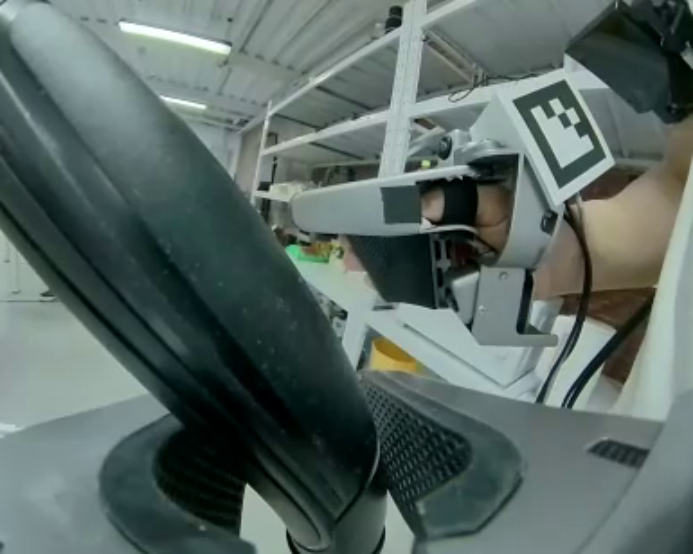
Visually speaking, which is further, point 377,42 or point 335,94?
point 335,94

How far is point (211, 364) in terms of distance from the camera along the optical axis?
0.06 meters

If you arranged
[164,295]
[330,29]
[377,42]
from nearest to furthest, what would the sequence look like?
[164,295], [377,42], [330,29]

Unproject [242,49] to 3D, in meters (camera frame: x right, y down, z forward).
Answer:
(-1.298, -2.966, 2.638)

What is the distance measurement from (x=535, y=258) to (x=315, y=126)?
3.11 metres

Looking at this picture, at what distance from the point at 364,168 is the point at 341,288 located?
126.0cm

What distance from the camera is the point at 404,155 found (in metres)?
1.00

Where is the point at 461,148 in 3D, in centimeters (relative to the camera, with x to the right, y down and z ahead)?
(7.5, -7.9, 15.6)

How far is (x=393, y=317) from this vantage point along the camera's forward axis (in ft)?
3.71

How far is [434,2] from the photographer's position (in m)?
1.28

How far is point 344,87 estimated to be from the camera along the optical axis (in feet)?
5.39

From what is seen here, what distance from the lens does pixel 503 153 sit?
12.1 cm

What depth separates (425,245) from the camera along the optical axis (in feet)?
0.59

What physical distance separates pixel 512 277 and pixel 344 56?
2.94m

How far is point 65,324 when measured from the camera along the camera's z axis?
1271 millimetres

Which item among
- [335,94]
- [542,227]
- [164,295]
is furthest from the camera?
[335,94]

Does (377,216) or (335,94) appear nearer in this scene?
(377,216)

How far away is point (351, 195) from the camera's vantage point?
0.447 ft

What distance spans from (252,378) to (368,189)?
0.342 feet

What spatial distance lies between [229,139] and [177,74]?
2002 mm

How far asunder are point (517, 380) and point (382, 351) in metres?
0.56

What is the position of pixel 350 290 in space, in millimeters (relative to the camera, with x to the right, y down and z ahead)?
(19, 68, 1381)

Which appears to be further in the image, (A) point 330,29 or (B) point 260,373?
(A) point 330,29
